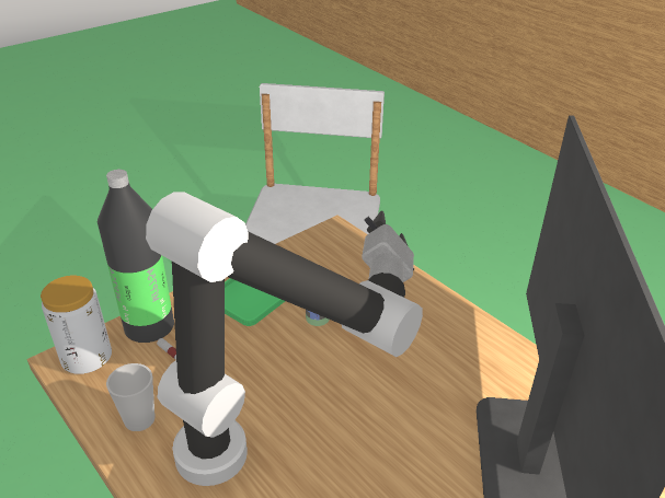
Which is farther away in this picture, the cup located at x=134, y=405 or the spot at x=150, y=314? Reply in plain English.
Probably the spot at x=150, y=314.
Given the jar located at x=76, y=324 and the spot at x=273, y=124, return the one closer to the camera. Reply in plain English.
The jar located at x=76, y=324 is closer.
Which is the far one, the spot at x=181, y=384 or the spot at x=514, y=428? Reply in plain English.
The spot at x=514, y=428 is farther.
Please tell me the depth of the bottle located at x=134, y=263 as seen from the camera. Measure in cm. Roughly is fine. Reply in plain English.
About 105 cm from the camera.
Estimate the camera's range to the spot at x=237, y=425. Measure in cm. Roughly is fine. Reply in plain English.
About 97 cm.
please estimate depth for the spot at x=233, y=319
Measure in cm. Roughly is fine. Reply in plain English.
Somewhere near 120 cm.
